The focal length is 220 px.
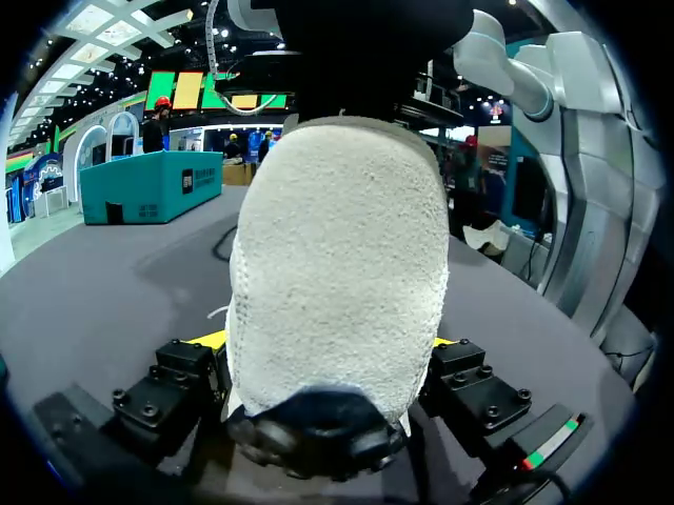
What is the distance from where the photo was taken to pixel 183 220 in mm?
373

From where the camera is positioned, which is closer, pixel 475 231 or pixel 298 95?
pixel 298 95

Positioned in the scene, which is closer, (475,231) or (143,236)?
(143,236)

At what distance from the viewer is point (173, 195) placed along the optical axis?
35.6 centimetres

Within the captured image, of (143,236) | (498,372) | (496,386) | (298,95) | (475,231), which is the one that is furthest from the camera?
(475,231)

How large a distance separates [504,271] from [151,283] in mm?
497

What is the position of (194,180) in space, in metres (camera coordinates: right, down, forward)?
(-0.324, -0.172, 0.445)

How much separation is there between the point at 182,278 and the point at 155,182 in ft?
0.85

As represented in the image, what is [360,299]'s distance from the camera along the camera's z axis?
0.172 ft

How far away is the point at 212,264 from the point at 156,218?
0.24 m

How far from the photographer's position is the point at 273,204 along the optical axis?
55 mm

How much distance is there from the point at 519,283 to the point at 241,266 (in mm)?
383

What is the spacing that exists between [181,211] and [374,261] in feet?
1.61

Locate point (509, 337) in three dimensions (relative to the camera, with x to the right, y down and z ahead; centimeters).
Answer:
(16.9, 8.0, 14.7)

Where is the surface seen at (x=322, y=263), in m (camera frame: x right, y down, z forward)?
(-0.002, 0.003, 0.053)

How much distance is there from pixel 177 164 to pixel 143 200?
0.331ft

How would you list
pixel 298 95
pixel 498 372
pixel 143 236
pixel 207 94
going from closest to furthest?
pixel 298 95
pixel 498 372
pixel 143 236
pixel 207 94

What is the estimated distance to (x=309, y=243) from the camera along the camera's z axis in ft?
0.17

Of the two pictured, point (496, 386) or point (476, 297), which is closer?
point (496, 386)

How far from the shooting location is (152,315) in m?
0.13

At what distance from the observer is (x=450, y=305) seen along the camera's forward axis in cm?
19.8

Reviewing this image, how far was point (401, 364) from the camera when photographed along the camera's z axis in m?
0.05

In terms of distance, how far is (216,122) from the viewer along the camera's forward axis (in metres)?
4.12
